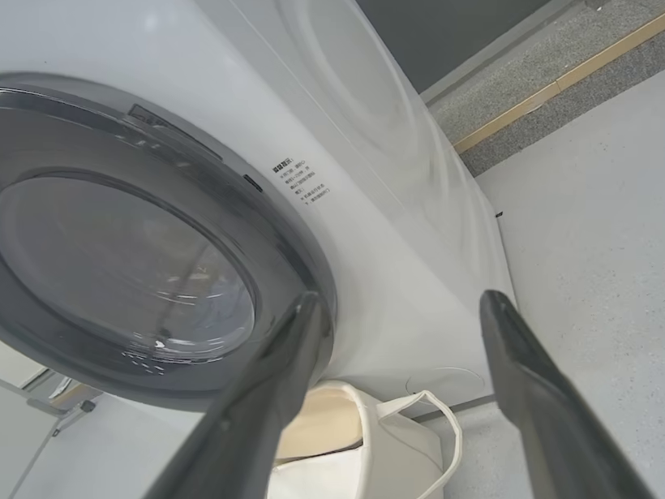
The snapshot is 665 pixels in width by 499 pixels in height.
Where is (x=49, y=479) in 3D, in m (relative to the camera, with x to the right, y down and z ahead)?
(-1.280, 1.048, 1.913)

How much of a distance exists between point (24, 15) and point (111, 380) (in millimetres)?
497

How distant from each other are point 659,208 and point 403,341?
0.525 metres

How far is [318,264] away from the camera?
0.418 meters

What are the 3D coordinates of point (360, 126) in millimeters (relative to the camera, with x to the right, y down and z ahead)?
(32, -140, 463)

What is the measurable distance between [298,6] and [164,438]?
139.7 centimetres

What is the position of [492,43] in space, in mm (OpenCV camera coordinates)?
(492, -640, 1205)

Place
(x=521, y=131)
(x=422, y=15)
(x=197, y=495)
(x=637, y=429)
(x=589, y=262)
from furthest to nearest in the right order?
(x=422, y=15)
(x=521, y=131)
(x=589, y=262)
(x=637, y=429)
(x=197, y=495)

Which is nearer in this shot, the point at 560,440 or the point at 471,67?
the point at 560,440

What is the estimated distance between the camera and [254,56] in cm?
34.9

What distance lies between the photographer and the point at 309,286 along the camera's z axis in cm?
41.9

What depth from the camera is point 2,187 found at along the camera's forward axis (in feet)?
1.526

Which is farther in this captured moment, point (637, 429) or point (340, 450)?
point (340, 450)

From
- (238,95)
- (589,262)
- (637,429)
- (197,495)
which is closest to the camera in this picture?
(197,495)

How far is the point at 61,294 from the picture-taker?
61.1 centimetres

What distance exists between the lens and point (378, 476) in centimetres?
44.0

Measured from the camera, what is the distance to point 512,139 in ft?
3.266

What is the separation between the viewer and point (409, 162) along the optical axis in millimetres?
546

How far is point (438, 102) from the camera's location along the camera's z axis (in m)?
1.285

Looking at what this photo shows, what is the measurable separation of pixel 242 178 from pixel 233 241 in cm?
7.8

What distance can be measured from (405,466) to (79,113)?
1.657 feet

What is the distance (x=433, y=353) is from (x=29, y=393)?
238.7 cm

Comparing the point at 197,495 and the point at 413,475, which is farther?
the point at 413,475
